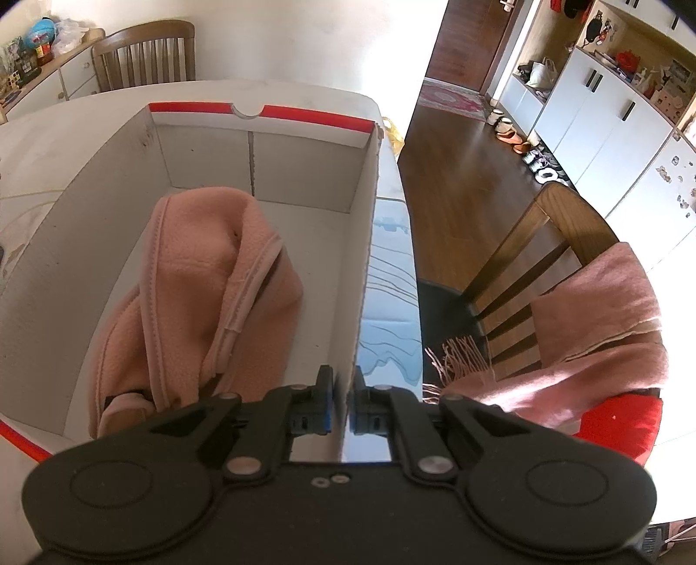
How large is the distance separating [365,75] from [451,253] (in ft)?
2.758

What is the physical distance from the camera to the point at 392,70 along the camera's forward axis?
101.2cm

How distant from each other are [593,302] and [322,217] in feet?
1.275

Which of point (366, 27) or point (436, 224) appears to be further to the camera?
point (436, 224)

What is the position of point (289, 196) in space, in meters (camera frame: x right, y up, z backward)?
(-0.054, 0.098, -0.302)

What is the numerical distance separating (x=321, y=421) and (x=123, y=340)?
0.432ft

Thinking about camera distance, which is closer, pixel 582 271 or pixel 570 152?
pixel 582 271

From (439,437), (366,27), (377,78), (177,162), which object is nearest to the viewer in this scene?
(439,437)

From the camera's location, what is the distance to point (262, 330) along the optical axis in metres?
0.217

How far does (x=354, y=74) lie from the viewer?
1035mm

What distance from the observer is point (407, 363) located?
0.833ft

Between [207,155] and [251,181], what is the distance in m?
0.052

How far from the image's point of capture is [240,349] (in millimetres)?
204

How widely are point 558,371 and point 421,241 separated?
42.02 inches

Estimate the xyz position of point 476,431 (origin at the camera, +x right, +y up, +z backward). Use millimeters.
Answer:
(31, -32, -67)

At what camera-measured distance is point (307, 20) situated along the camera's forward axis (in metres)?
0.822

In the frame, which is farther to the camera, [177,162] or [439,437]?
[177,162]

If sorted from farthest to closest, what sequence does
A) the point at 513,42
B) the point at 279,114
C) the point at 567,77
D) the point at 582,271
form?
1. the point at 513,42
2. the point at 567,77
3. the point at 582,271
4. the point at 279,114

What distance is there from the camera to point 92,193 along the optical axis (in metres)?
0.186

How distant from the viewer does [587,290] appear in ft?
1.227

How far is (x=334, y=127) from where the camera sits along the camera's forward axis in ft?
0.760

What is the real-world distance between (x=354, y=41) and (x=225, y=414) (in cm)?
127.1

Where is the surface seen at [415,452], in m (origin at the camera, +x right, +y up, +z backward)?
(0.015, -0.033, -0.062)
